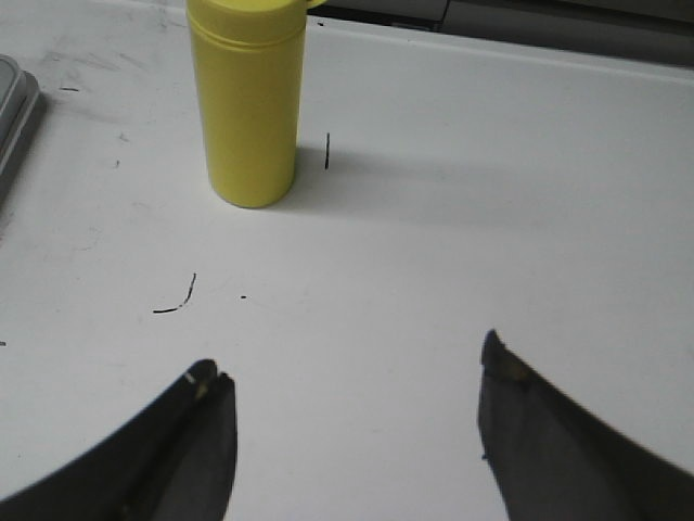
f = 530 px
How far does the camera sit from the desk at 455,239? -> 0.409 m, roughly.
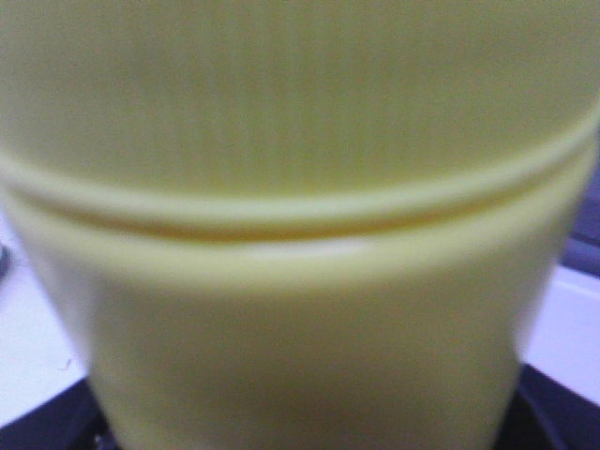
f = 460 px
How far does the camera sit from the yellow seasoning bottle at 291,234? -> 0.146 m, roughly.
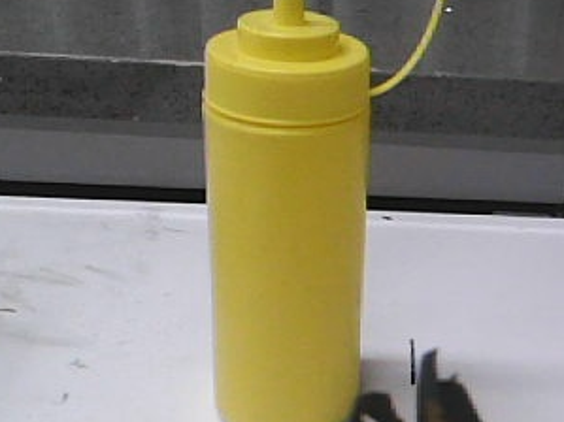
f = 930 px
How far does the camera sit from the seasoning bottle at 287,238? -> 0.351 m, roughly.
